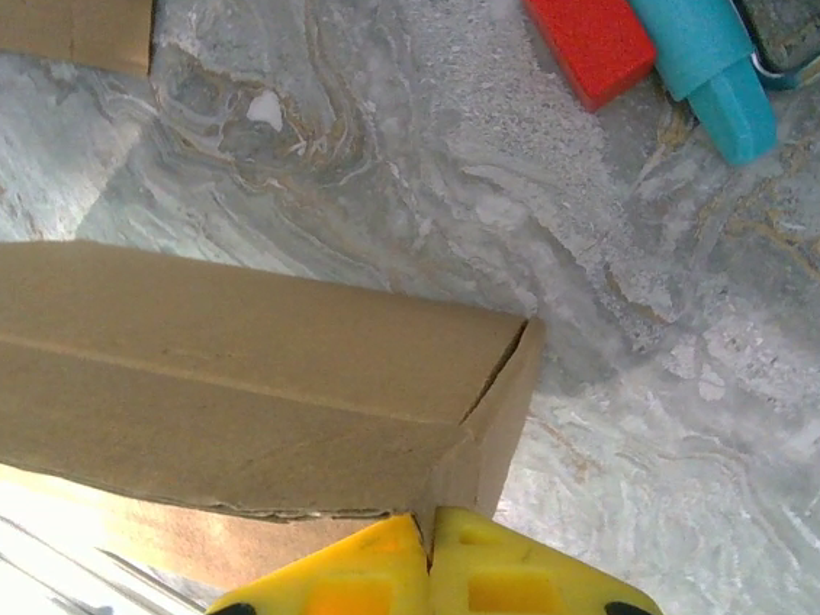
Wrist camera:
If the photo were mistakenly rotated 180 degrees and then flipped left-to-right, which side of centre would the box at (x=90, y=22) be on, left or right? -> left
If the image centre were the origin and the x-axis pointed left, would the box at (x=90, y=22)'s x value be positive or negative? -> positive
